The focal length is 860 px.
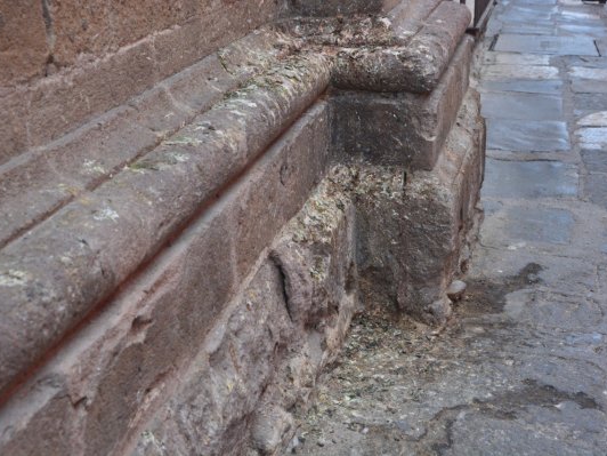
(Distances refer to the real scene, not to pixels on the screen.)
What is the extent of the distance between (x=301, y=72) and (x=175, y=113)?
1.87 feet

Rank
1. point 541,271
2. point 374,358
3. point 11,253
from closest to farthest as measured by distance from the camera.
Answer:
point 11,253, point 374,358, point 541,271

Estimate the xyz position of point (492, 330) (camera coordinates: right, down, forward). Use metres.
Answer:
(0.62, 0.34, 2.80)

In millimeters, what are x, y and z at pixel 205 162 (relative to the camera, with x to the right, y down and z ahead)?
(-201, -134, 1766)

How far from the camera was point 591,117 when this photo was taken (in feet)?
19.1

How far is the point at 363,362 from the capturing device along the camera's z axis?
254cm

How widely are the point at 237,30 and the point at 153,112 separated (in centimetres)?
66

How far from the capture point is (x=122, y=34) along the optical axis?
6.03ft

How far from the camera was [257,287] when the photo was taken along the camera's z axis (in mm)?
2097

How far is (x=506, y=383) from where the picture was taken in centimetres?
244

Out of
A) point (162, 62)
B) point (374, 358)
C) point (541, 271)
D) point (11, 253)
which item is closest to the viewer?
point (11, 253)

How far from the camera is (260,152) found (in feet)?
6.99

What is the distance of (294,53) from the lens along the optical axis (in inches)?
103

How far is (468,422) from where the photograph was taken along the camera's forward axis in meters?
2.24

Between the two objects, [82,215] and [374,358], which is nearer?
[82,215]

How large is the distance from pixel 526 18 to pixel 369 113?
313 inches

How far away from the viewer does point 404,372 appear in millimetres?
2488

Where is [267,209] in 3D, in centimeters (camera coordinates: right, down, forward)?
(-9, -5, 218)

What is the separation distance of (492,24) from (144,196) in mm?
8632

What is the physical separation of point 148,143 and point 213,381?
20.4 inches

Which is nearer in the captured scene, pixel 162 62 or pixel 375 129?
pixel 162 62

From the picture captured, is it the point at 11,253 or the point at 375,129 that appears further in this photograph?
the point at 375,129

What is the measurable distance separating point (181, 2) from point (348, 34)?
0.70 metres
